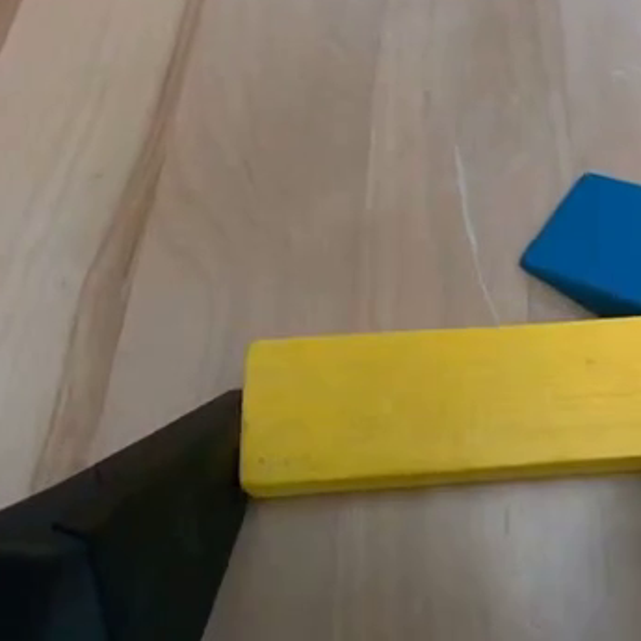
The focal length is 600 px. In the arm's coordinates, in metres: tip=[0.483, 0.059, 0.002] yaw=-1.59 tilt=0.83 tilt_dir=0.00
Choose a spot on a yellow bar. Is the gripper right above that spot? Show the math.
Yellow bar: at (463, 404)
Going straight down, the gripper lands at: (468, 410)
Gap right in the image ≈ -0.002 m
Gap up in the image ≈ -0.002 m
Image right, in the arm's axes = (cos(yaw), sin(yaw)) = (cos(-1.59), sin(-1.59)) = (-0.019, -1.000)
Image up, in the arm's axes = (-sin(yaw), cos(yaw)) = (1.000, -0.019)
Move = gap right × image right + gap up × image up = -0.002 × (-0.019, -1.000) + (-0.002) × (1.000, -0.019) = (-0.002, 0.002) m
New position = tip + move = (0.483, 0.059) + (-0.002, 0.002) = (0.481, 0.061) m
Length of the move = √((-0.002)² + 0.002²) = 0.003 m
Lined up (within 0.02 m)? 0.003 < 0.02, so yes
